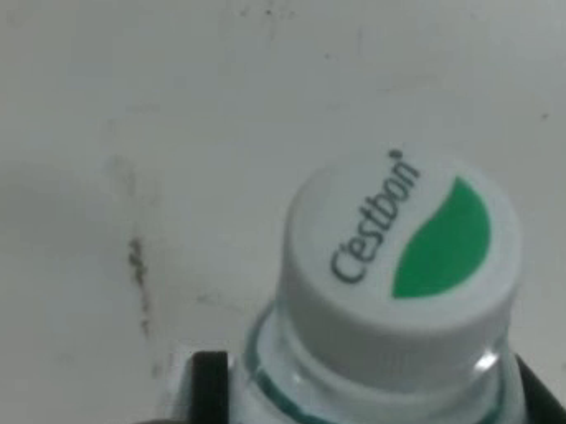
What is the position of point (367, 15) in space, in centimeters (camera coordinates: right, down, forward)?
(3.6, -8.5, 43.6)

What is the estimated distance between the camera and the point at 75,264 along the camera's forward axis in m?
0.348

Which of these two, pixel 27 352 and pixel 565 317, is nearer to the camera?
pixel 27 352

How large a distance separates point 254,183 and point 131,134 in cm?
5.3

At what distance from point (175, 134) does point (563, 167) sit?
149 mm

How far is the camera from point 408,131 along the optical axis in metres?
0.400

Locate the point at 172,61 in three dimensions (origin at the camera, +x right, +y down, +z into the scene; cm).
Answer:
(-4.6, -6.2, 41.0)

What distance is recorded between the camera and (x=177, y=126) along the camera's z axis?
39.1cm

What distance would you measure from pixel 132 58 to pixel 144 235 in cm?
8.9

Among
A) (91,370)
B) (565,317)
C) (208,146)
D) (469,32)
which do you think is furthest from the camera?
(469,32)

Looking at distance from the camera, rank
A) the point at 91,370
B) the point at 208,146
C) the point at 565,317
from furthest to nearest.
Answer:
the point at 208,146 > the point at 565,317 > the point at 91,370

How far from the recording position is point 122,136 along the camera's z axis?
1.264 ft

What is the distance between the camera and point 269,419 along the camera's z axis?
0.148m

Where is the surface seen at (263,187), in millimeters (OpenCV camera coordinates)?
(-7, -9, 377)

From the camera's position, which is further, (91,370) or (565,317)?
(565,317)

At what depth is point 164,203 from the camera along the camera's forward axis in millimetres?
368

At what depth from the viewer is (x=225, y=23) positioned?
0.426 metres

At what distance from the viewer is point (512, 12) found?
0.445m

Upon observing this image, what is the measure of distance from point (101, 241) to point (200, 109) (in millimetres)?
74

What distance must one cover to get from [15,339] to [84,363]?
0.026 metres

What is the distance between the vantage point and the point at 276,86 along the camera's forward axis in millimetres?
407

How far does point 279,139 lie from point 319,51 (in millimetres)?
52

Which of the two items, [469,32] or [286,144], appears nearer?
[286,144]
